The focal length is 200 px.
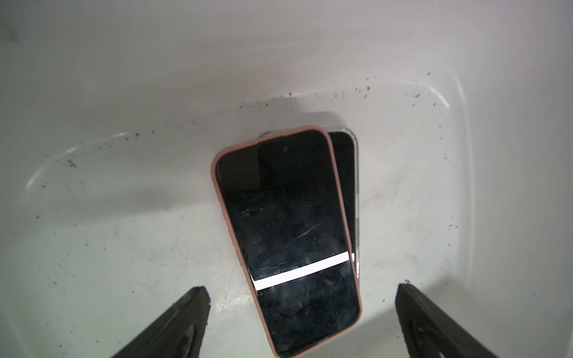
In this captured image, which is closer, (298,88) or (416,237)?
(298,88)

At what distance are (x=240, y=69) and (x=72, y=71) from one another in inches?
3.29

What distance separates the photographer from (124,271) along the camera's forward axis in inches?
4.97

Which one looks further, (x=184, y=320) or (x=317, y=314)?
(x=317, y=314)

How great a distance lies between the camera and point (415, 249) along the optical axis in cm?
19.5

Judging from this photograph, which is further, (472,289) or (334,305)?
(472,289)

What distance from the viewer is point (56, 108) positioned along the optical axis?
10.3cm

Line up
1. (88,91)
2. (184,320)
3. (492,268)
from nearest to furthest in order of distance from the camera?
(184,320)
(88,91)
(492,268)

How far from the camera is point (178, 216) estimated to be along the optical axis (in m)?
0.130

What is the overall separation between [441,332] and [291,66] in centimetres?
14.3

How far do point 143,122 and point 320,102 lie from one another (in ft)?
0.363

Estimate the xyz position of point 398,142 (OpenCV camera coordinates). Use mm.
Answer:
(87, -29, 169)

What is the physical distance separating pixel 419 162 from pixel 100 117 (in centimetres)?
22.7

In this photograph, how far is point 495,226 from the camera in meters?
0.181

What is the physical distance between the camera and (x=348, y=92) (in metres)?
0.148

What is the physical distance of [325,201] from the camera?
0.135m

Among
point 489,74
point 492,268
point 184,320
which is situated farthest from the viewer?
point 492,268

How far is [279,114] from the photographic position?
0.137 meters

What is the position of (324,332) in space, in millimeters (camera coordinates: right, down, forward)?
(23, 110, 154)

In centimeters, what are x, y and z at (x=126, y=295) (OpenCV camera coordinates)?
(-10.8, 6.9, 12.9)

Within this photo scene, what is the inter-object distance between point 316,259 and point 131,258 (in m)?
0.119

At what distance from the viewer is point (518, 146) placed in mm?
152

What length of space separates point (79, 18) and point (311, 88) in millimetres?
126
